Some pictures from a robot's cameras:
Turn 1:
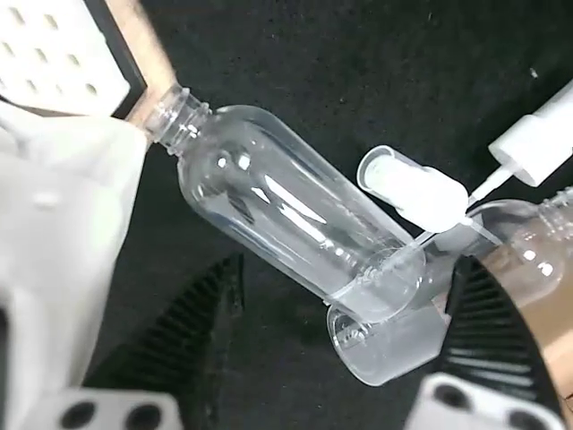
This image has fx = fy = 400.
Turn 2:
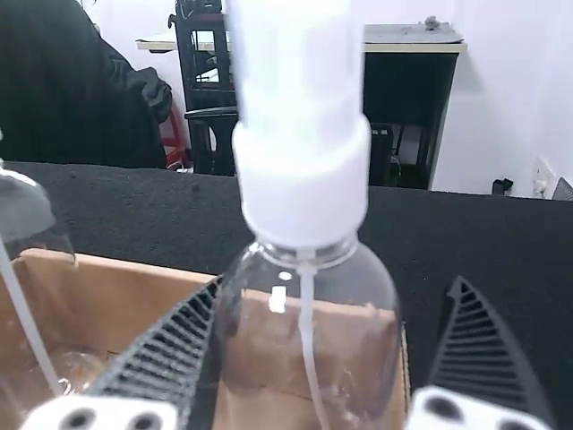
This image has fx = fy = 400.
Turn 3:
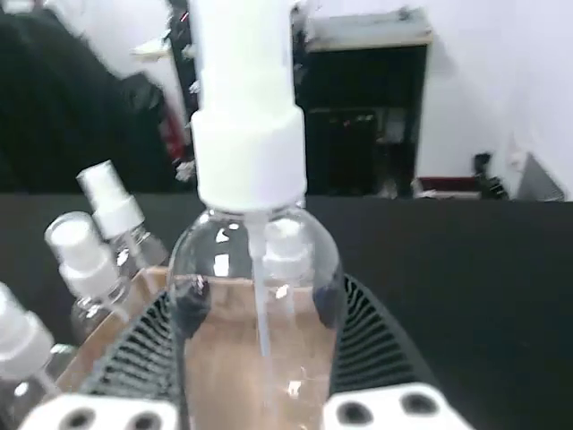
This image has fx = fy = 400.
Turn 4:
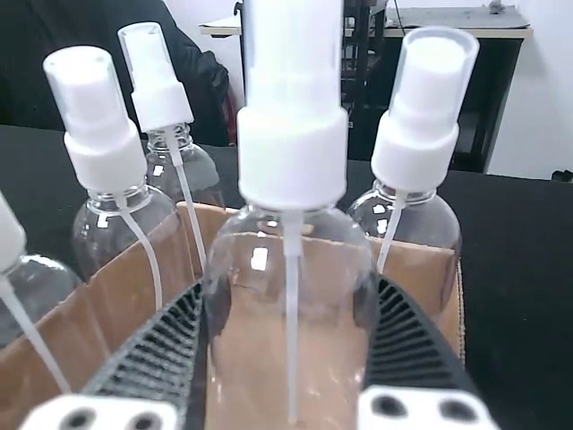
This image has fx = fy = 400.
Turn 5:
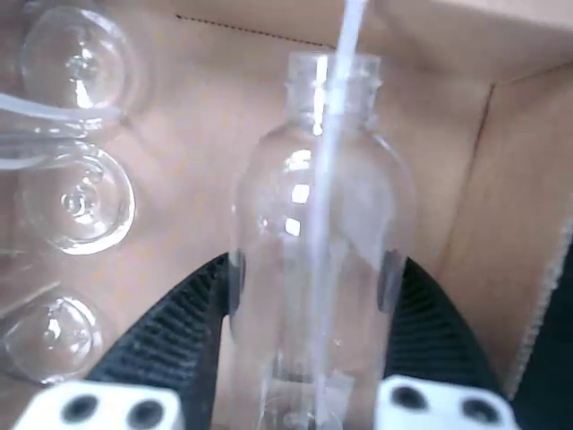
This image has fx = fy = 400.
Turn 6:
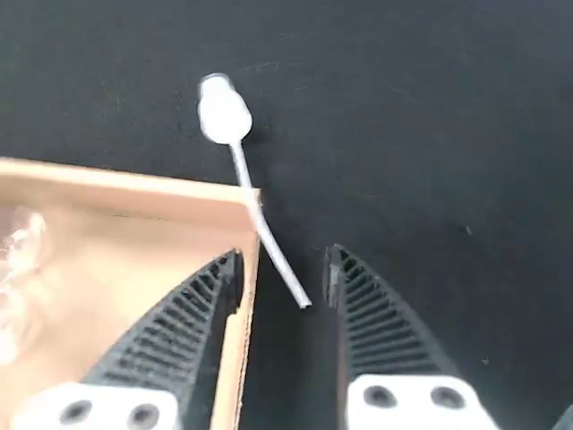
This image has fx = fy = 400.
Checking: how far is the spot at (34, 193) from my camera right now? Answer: 20 cm
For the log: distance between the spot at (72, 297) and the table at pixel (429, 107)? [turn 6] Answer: 22 cm
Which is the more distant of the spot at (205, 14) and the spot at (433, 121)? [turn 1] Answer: the spot at (433, 121)
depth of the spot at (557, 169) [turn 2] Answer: 134 cm
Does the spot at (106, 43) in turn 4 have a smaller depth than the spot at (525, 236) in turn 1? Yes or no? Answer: no
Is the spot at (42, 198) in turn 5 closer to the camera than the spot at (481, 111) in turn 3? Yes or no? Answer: yes
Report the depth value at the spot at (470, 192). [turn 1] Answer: 18 cm
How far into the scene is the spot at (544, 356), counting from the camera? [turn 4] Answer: 20 cm
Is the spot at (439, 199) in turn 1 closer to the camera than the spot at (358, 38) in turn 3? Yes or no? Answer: yes
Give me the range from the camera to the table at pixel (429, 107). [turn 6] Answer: 24 cm
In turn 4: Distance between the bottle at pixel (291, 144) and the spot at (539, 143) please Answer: 176 cm
